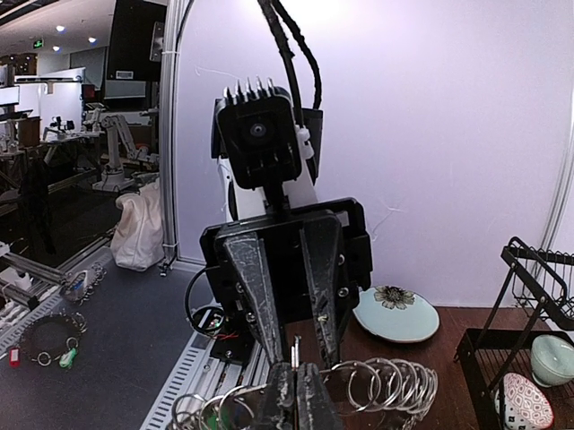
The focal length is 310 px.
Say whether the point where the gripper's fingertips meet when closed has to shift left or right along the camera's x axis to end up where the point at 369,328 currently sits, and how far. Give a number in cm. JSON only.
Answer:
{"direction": "right", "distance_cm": 15.5}

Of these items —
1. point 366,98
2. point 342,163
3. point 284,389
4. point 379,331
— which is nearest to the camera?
point 284,389

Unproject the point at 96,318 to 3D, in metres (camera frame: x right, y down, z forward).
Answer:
(-0.394, 0.215, 0.504)

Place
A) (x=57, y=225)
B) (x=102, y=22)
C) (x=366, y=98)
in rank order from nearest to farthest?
(x=366, y=98)
(x=57, y=225)
(x=102, y=22)

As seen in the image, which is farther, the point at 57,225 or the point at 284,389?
the point at 57,225

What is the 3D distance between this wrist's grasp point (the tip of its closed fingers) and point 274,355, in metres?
0.025

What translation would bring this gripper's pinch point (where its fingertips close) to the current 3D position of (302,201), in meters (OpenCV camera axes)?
(0.006, -0.062, 0.097)

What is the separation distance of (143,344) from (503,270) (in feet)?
2.888

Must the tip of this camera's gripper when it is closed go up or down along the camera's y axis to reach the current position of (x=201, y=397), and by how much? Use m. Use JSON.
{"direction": "down", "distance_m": 0.226}

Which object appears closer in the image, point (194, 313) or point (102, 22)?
point (194, 313)

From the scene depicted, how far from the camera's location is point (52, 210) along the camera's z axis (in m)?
2.687

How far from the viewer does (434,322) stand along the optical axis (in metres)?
0.573

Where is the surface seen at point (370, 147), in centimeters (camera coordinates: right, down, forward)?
(17.5, -14.2, 64.2)

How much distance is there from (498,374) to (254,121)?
1.536ft

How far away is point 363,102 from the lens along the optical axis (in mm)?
611

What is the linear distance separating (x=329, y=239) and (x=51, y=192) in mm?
3967

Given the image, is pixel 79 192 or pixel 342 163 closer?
pixel 342 163

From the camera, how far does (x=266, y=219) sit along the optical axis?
0.587 feet

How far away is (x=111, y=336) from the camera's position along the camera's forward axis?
0.471m

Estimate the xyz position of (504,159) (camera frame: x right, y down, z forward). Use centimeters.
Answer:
(51.2, -12.8, 60.0)

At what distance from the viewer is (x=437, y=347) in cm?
52.7

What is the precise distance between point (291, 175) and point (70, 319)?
1.983 feet

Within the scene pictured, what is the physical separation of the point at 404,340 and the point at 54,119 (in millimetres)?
4335

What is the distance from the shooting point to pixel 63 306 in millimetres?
508

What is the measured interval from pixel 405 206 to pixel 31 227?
2.422 meters

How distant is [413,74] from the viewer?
0.574 m

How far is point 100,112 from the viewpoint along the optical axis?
11.580 feet
